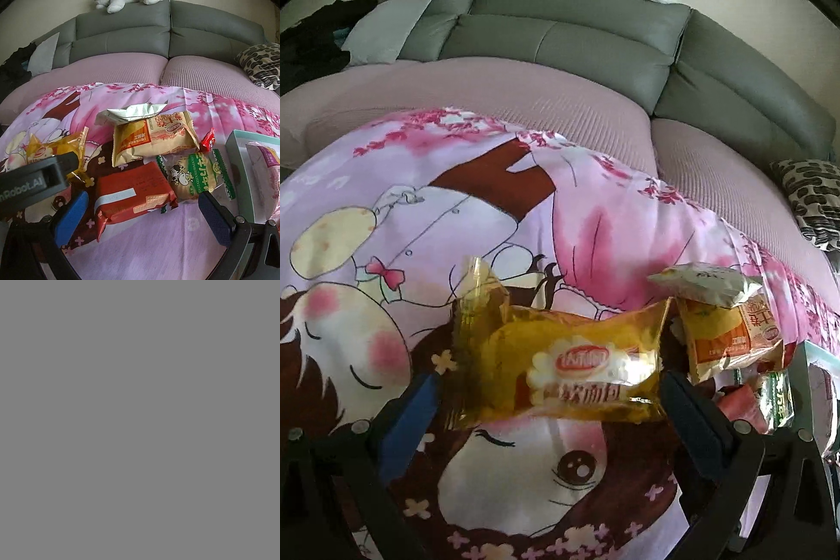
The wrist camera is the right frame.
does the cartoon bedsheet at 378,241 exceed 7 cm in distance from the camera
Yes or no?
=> yes
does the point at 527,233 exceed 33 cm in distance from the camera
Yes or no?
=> no
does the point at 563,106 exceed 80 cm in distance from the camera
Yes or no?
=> no
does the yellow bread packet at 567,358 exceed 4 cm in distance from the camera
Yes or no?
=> yes
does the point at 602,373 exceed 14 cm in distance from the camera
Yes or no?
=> no
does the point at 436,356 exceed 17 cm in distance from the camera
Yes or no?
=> no
